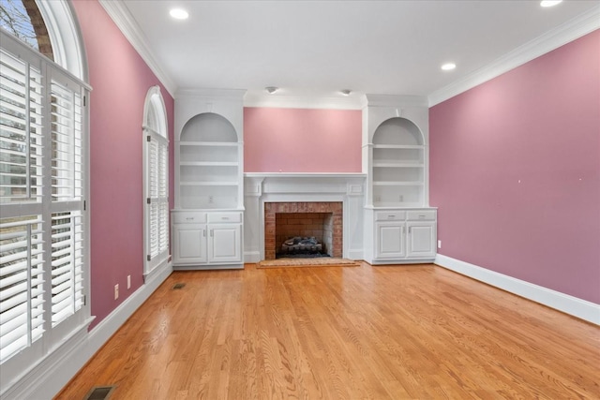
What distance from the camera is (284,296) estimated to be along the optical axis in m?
3.70

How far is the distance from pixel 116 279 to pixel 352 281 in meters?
2.78

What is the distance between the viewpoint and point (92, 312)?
236 centimetres

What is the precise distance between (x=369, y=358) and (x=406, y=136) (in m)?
4.35

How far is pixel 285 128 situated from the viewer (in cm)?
566

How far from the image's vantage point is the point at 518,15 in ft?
9.75

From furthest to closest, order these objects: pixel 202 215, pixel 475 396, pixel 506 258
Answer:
pixel 202 215 > pixel 506 258 > pixel 475 396

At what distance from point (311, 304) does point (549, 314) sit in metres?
2.33

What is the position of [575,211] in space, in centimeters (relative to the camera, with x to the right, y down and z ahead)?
(265, 11, 314)

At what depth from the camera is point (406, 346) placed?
2.49 meters

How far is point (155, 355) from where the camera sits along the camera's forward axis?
7.64 feet

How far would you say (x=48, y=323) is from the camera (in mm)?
1802

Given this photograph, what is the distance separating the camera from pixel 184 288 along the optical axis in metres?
4.04

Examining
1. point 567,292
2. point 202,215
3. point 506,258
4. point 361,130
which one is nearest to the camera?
point 567,292

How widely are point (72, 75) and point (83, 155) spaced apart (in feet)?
1.64

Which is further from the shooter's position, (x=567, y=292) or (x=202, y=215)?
(x=202, y=215)

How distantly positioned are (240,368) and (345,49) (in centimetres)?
330

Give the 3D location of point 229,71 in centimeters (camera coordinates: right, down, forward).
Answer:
(-93, -169, 429)

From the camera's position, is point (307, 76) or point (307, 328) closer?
point (307, 328)

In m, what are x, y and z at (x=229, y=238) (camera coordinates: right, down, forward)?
(-1.08, 0.59, 4.98)

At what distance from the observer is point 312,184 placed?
217 inches

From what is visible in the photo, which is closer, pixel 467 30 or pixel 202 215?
pixel 467 30

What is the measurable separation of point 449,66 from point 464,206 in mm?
1932
